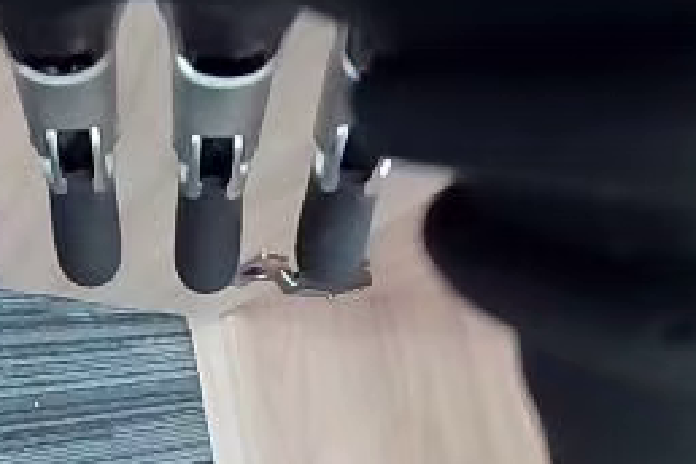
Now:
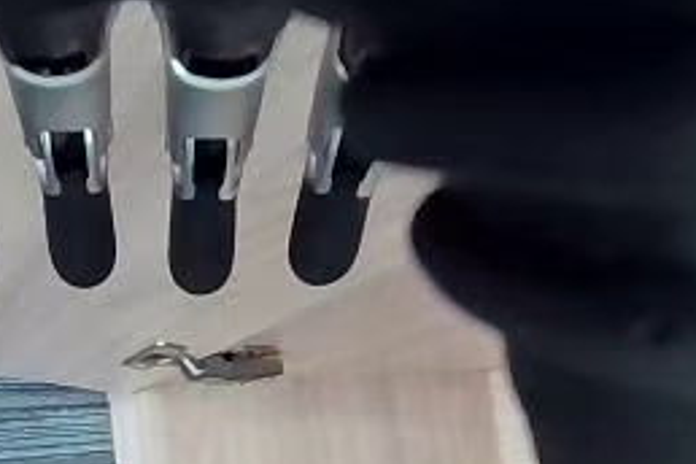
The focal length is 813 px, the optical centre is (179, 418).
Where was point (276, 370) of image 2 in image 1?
[366, 281]
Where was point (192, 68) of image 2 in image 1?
on the gripper
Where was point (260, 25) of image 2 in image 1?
on the gripper
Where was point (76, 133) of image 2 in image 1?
on the gripper
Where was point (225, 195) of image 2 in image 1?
on the gripper
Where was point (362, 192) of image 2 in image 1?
on the gripper
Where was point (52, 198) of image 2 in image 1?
on the gripper
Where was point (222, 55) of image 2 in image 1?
on the gripper
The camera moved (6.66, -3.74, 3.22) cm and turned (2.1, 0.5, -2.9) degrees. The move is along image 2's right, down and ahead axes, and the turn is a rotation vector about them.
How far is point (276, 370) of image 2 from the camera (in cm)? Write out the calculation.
Match in image 1: (366, 281)
Lens distortion: small
With the camera's turn undone = (366, 281) rotated by (-2.1, -0.5, 2.9) degrees = (363, 321)
Shift in x = 363 - 276 = 87 px
Pixels from centre = 363 - 179 = 184 px
Depth = (focal length * move right - pixels from centre * move ahead) / shift = (813 * 6.66 - 184 * 3.22) / 87 = (5414.58 - 592.48) / 87 = 4822.1 / 87 = 55.4 cm
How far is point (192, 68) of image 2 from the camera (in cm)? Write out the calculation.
Match in image 1: it moves with the camera, so can't triangulate
Depth: about 11.4 cm
